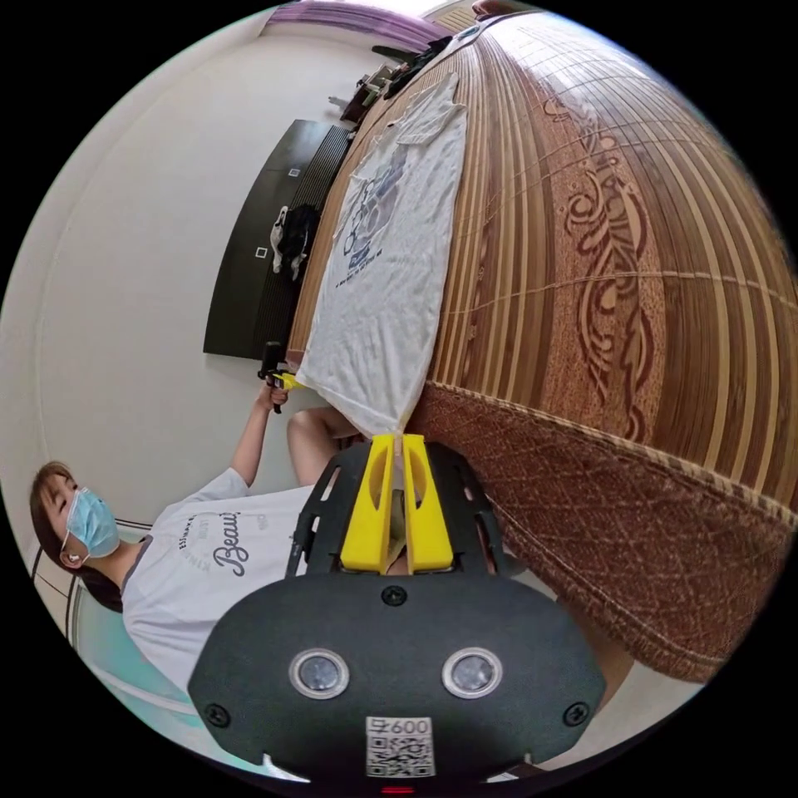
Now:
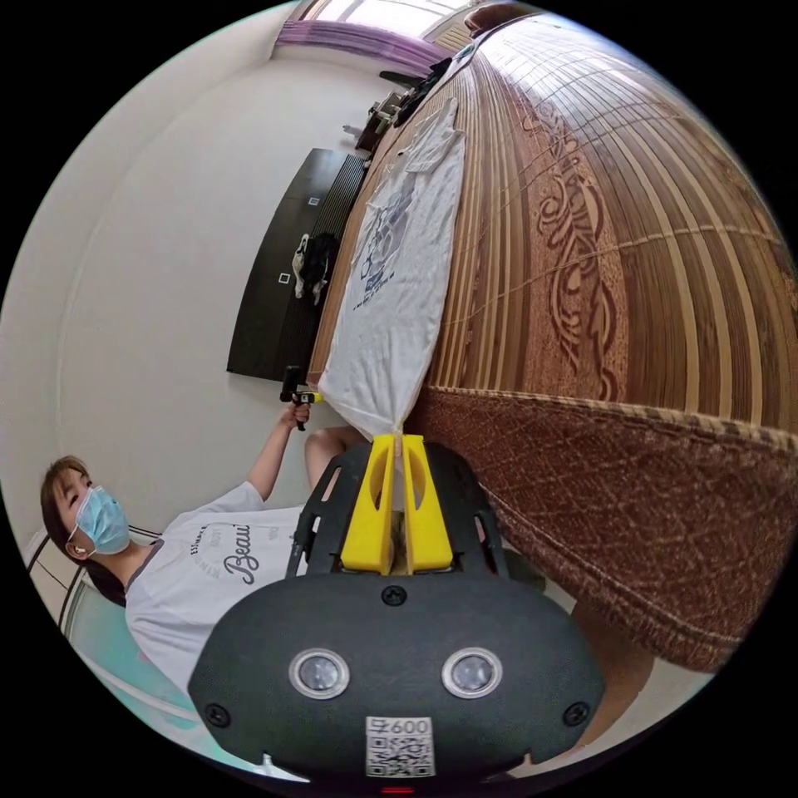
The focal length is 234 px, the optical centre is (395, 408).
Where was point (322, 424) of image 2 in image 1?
[302, 405]
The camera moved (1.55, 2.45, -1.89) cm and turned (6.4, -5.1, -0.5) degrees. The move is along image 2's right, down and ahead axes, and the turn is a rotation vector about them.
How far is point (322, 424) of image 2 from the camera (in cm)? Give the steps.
Same point in image 1: (302, 405)
Lens distortion: small
Corrected for the turn = (302, 405) rotated by (-6.4, 5.1, 0.5) degrees = (325, 430)
Parallax in y = 430 − 424 = 6 px, too small to triangulate
Estimated depth ≈ 163.7 cm
